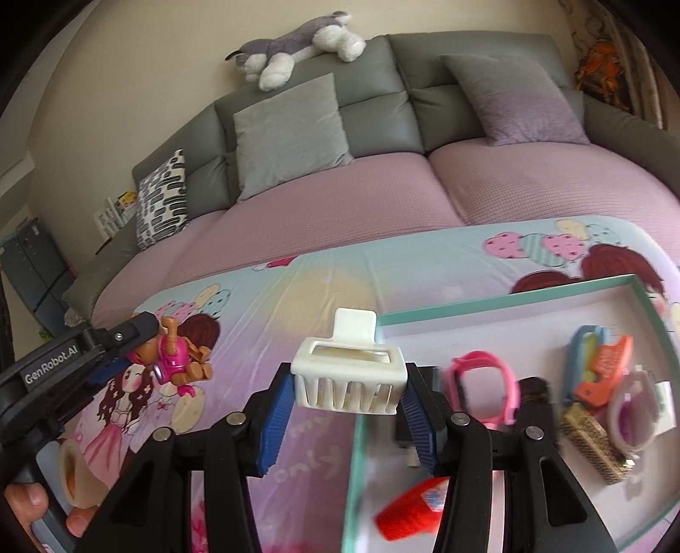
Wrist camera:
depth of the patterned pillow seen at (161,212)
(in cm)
Approximately 87.4 centimeters.
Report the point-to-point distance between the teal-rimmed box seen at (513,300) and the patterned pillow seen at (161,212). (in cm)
Looks like 121.4 centimeters.
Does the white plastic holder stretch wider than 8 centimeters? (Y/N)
N
